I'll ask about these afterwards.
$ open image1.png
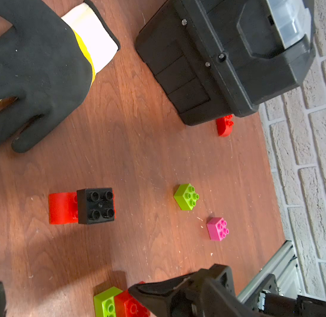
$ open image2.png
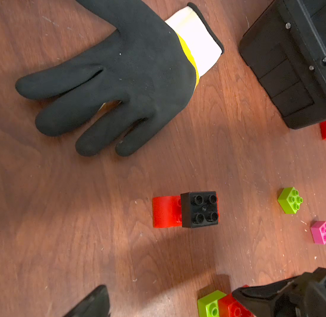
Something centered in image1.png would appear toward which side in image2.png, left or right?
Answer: right
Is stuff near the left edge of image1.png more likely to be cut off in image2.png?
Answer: no
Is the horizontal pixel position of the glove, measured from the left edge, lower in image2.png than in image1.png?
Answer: no
